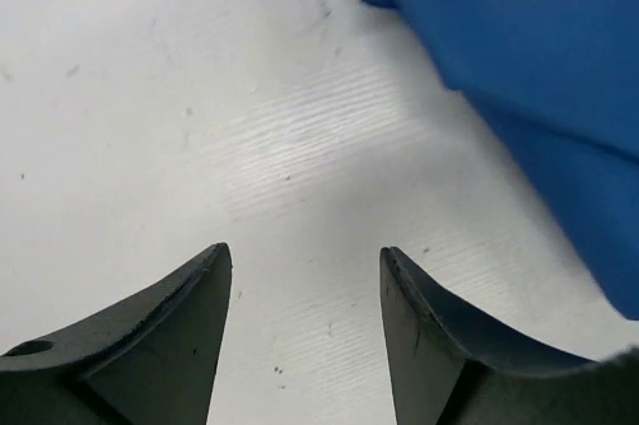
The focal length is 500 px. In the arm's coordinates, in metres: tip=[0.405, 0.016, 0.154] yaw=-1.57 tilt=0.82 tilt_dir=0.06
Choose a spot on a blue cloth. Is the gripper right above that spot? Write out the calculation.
Blue cloth: pixel (564, 5)
Where the gripper would land: (334, 212)
Gap right in the picture ~ 0.097 m
Gap up in the picture ~ 0.093 m
Picture right, in the arm's axes = (cos(yaw), sin(yaw)) = (cos(-1.57), sin(-1.57)) = (0.001, -1.000)
Picture up, in the arm's axes = (-sin(yaw), cos(yaw)) = (1.000, 0.001)
Move = gap right * picture right + gap up * picture up = 0.097 * (0.001, -1.000) + 0.093 * (1.000, 0.001) = (0.093, -0.097) m
New position = tip + move = (0.405, 0.016) + (0.093, -0.097) = (0.498, -0.081) m
Distance to move = sqrt(0.093**2 + (-0.097)**2) = 0.134 m
Lined up (within 0.02 m)? 0.134 >= 0.02, so no
